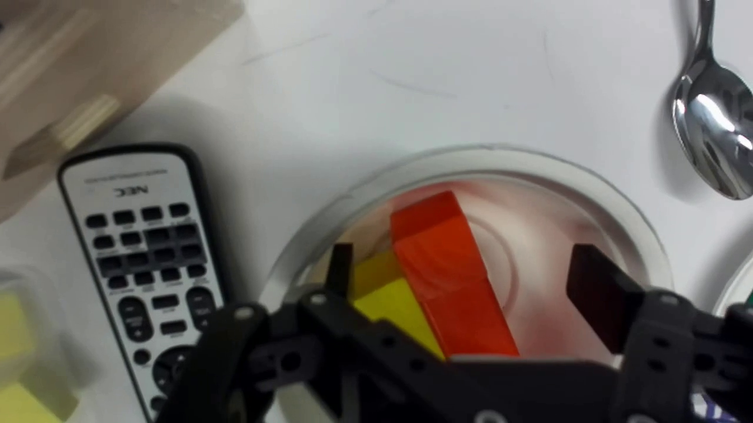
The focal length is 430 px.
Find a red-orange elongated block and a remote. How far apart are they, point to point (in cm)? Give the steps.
Red-orange elongated block: at (452, 276), depth ≈ 16.8 cm
Remote: at (142, 235), depth ≈ 17.0 cm
Gap across the image ≈ 12.3 cm
Depth gap = 17.0 − 16.8 = 0.2 cm
Distance = √(gap across the image² + depth gap²) = √(12.3² + 0.2²) = 12.3 cm
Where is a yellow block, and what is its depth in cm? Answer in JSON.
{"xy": [399, 305], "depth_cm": 17.1}
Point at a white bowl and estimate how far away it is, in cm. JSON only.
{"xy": [500, 158], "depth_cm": 13.1}
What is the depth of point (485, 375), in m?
0.09
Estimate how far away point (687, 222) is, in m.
0.21
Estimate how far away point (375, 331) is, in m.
0.10
